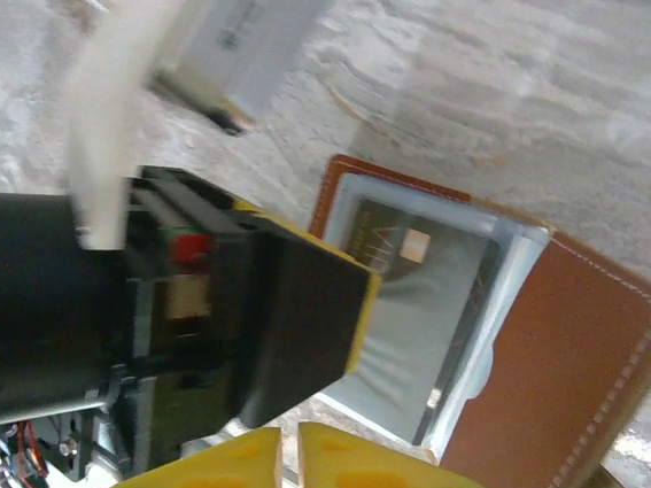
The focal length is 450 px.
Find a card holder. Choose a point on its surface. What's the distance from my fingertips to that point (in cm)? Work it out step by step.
Where the fingertips would meet: at (290, 445), depth ≈ 9.3 cm
Card holder: at (537, 378), depth ≈ 14.8 cm
Forward = object depth - fingertip depth = 14.8 - 9.3 = 5.5 cm
Right of the fingertips ≈ 8.3 cm
Down from the fingertips ≈ -0.1 cm
Straight-line distance = √(forward² + right² + down²) = √(5.5² + 8.3² + (-0.1)²) = 10.0 cm
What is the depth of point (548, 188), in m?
0.152
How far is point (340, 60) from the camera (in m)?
0.182
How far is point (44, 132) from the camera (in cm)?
29.6
